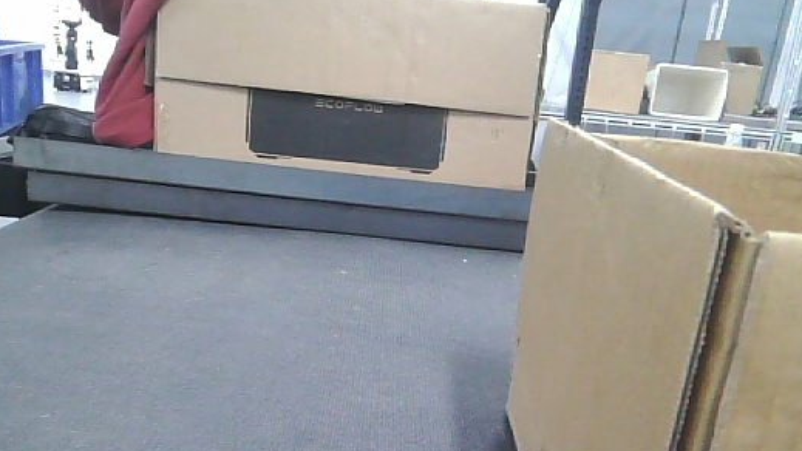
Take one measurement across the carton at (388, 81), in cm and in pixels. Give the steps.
Physical size ≈ 45.6 cm
Edge pixels: (156, 57), (535, 97)
Size in the image = √((535 - 156)² + (97 - 57)²) = 381 px
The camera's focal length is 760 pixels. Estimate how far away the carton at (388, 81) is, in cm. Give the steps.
Distance from the camera = focal length × physical size / size in the image = 760 × 45.6 / 381 = 91.0 cm
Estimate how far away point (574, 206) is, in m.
0.371
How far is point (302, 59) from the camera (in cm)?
90.5
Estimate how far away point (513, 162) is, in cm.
95.9
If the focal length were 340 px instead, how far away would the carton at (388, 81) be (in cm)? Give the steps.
Distance from the camera = focal length × physical size / size in the image = 340 × 45.6 / 381 = 40.7 cm
